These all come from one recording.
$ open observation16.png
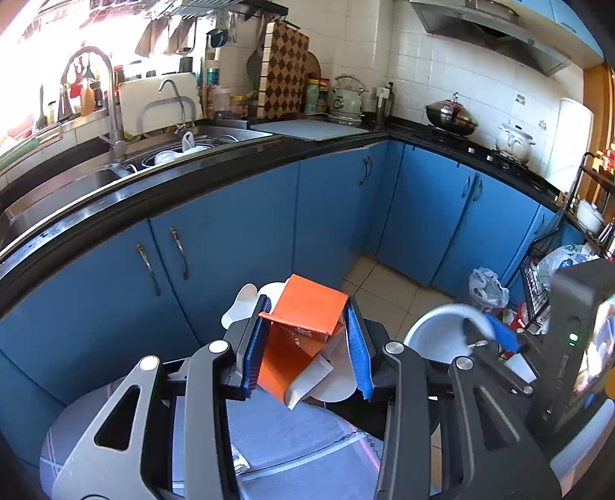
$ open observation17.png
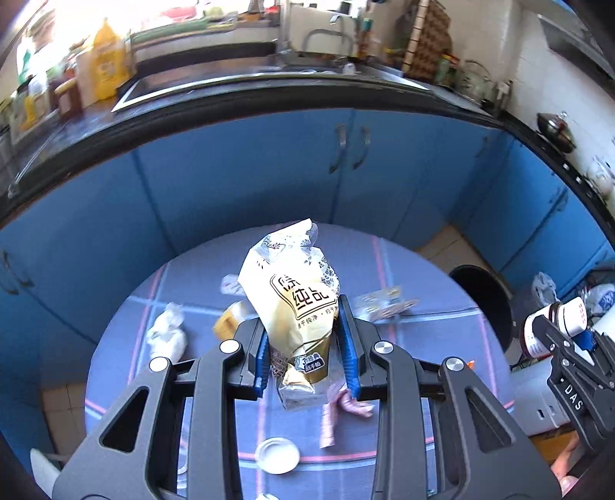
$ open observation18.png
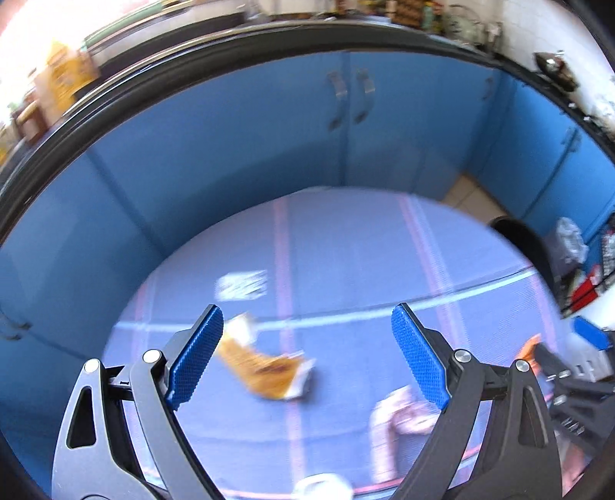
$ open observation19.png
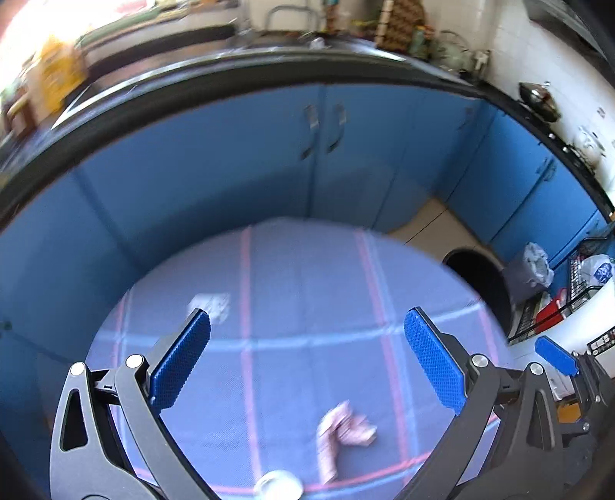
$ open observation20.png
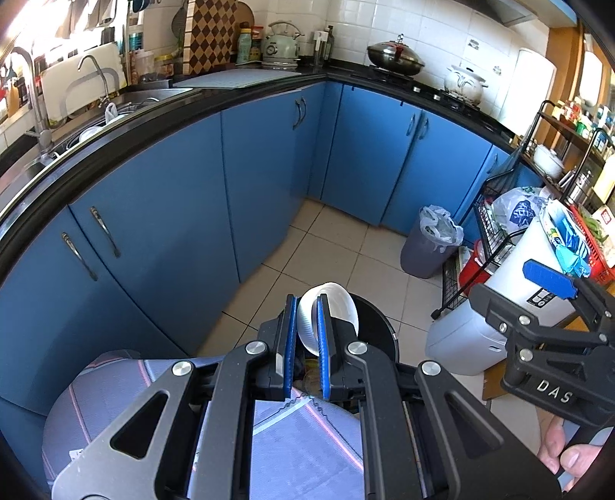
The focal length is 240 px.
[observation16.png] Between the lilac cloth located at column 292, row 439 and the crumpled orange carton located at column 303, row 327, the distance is twenty-two centimetres.
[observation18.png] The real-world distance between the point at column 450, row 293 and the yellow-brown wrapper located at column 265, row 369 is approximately eighteen centimetres.
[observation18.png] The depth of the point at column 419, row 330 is nine centimetres.
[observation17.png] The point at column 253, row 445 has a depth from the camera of seventeen centimetres.
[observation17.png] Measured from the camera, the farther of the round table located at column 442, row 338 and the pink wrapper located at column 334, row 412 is the round table.
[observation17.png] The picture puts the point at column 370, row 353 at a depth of seven centimetres.
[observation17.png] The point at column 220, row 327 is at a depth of twenty-three centimetres.
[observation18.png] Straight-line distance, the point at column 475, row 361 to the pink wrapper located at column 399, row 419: eleven centimetres.
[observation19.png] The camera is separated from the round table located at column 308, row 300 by twenty-six centimetres.
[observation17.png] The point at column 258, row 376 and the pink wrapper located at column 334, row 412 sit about eighteen centimetres from each other.
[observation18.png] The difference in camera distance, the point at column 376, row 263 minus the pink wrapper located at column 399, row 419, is ten centimetres.
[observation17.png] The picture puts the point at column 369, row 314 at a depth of twenty-seven centimetres.
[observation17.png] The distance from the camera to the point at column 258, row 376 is seven centimetres.
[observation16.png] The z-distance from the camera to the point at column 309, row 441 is twenty-one centimetres.
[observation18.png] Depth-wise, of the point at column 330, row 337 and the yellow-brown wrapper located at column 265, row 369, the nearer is the yellow-brown wrapper located at column 265, row 369.
